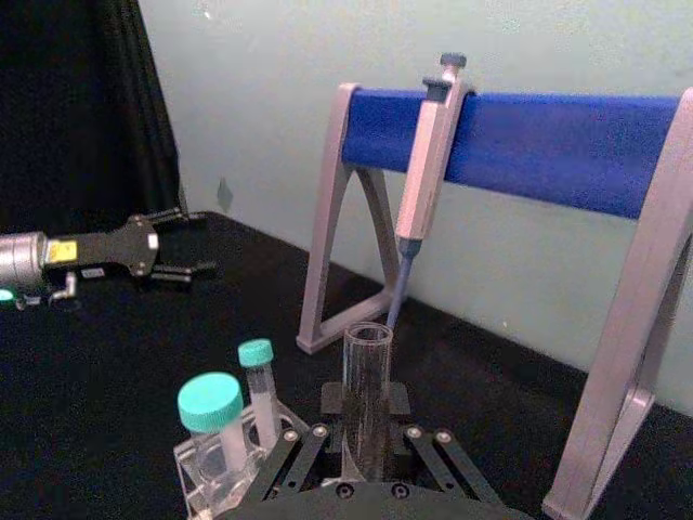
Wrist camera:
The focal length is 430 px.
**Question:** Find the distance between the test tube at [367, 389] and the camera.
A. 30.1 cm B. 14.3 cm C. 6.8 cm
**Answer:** B

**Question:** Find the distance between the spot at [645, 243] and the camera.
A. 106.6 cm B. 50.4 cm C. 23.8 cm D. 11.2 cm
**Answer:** C

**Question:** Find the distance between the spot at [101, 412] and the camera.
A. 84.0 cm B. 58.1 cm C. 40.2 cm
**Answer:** C

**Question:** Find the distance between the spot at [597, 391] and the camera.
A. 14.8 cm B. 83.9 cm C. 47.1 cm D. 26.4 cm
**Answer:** D

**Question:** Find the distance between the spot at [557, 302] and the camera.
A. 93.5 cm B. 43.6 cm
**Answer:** B

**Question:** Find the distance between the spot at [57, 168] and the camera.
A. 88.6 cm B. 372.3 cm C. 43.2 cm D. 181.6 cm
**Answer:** A

